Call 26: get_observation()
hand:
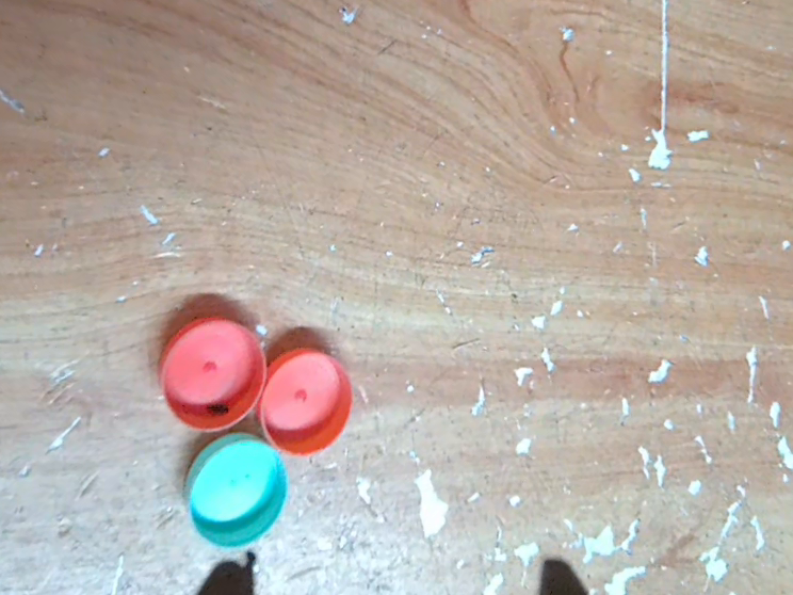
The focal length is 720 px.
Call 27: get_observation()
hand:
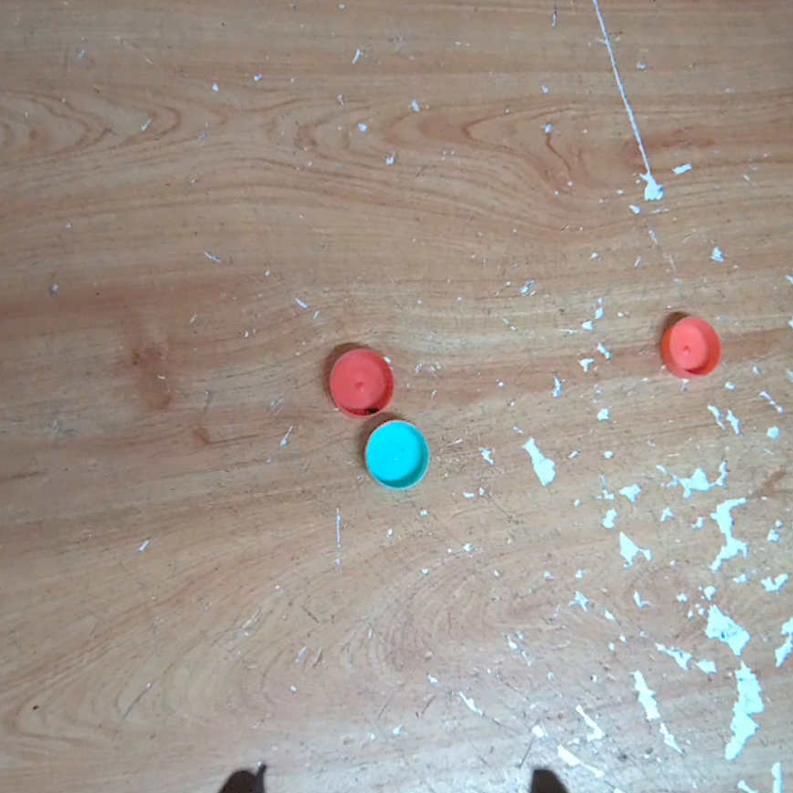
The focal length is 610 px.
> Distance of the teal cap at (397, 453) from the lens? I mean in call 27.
25.2 cm
